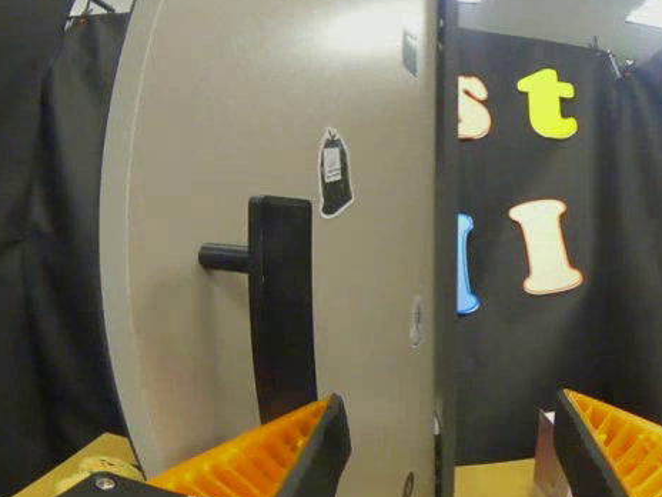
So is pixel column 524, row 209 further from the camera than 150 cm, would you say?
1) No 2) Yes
1
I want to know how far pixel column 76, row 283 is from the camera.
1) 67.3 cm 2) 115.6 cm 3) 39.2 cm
2
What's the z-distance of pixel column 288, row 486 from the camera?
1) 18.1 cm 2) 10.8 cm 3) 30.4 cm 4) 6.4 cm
2
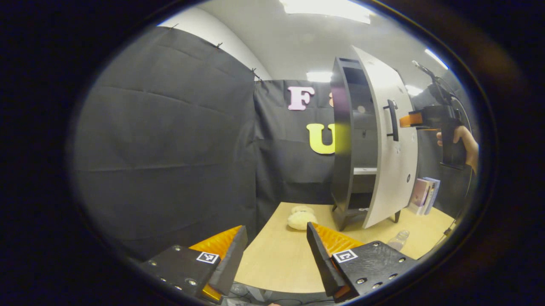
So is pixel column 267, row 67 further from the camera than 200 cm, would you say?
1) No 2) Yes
2
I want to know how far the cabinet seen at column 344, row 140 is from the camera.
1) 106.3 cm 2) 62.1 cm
2
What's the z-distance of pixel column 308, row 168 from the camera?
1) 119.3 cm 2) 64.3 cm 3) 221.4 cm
1
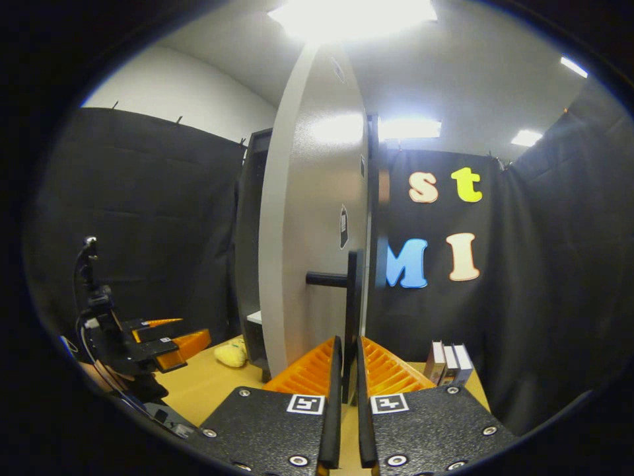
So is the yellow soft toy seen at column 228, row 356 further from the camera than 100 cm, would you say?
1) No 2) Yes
1
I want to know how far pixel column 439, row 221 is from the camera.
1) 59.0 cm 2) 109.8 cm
2
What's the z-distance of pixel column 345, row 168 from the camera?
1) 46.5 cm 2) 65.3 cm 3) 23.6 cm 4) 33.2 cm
3
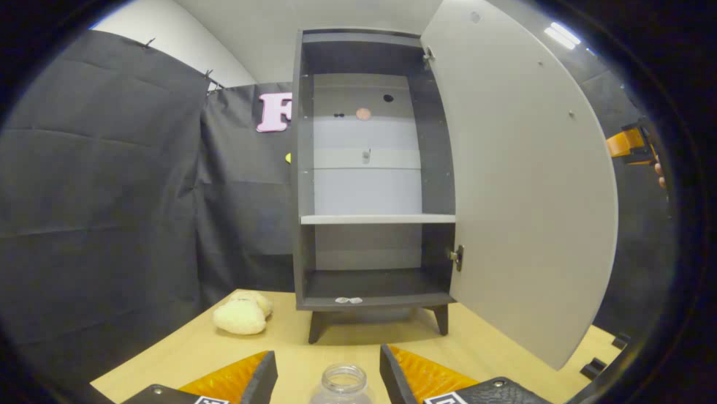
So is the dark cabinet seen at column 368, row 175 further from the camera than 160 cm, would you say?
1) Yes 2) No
2
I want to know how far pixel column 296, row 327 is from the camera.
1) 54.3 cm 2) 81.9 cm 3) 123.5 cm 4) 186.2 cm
1
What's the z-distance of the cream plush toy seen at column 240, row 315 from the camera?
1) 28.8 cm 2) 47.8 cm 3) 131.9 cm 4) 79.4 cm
2
